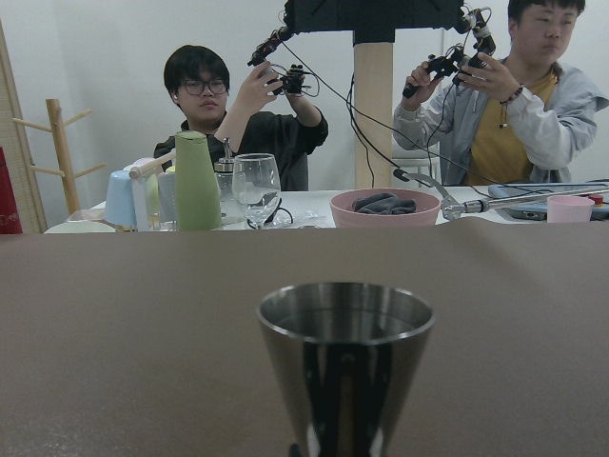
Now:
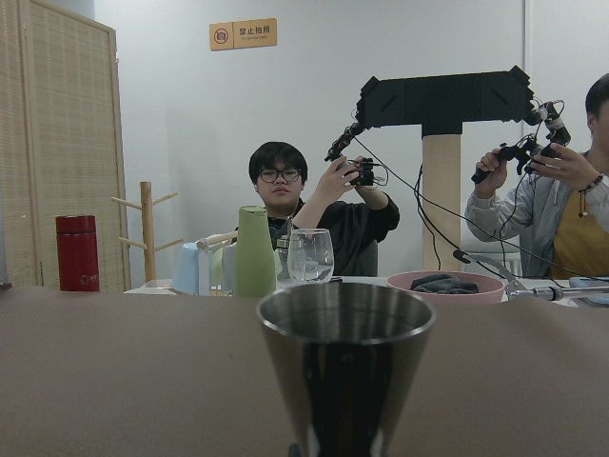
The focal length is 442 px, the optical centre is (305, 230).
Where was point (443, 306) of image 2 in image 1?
[388, 228]
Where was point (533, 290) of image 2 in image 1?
[464, 204]
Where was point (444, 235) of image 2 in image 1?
[377, 149]
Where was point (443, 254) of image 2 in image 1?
[376, 168]
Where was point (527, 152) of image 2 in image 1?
[454, 63]
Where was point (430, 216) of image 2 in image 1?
[363, 129]
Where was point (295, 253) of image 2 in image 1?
[240, 181]
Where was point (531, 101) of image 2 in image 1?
[461, 7]
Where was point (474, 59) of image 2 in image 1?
out of view
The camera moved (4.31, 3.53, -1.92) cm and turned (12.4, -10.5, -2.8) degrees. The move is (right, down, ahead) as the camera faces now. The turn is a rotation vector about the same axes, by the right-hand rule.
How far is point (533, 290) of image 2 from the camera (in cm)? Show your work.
Same point in image 1: (464, 204)
Lens distortion: small
With the camera's turn undone = (464, 204) rotated by (-12.4, 10.5, 2.8) degrees = (565, 313)
Shift in x = 565 - 533 = 32 px
Pixels from centre = 565 - 305 = 260 px
Depth = (focal length * move right - pixels from centre * move ahead) / shift = (442 * 4.31 - 260 * (-1.92)) / 32 = (1905.02 - (-499.2)) / 32 = 2404.22 / 32 = 75.1 cm
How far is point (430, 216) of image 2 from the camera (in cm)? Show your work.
Same point in image 1: (363, 129)
Lens distortion: small
With the camera's turn undone = (363, 129) rotated by (-12.4, 10.5, 2.8) degrees = (449, 229)
Shift in x = 449 - 430 = 19 px
Pixels from centre = 449 - 305 = 144 px
Depth = (focal length * move right - pixels from centre * move ahead) / shift = (442 * 4.31 - 144 * (-1.92)) / 19 = (1905.02 - (-276.48)) / 19 = 2181.5 / 19 = 114.8 cm
